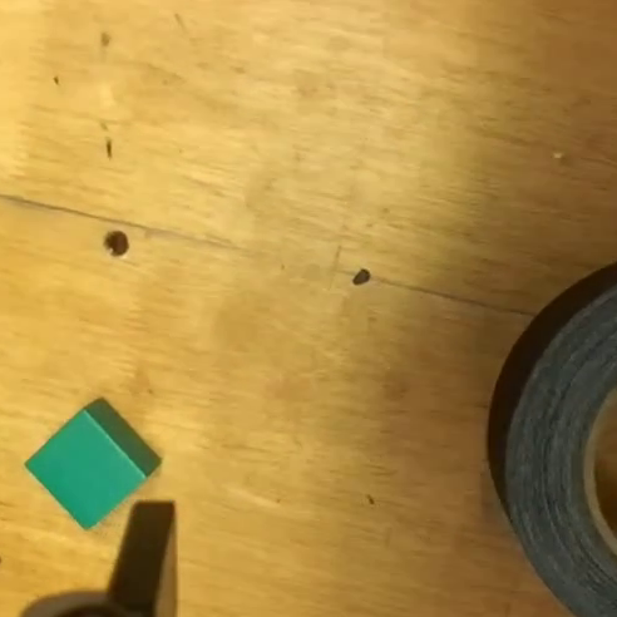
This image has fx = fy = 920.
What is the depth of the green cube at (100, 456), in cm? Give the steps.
Real size: about 3.8 cm
Edge pixels: (55, 499), (132, 427)
Size in the image = sqrt((132 - 55)^2 + (499 - 427)^2) = 105 px
Depth = focal length * real size / size in the image = 920 * 3.8 / 105 = 33.3 cm
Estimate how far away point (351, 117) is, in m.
0.315
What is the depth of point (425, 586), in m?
0.343
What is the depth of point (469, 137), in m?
0.311
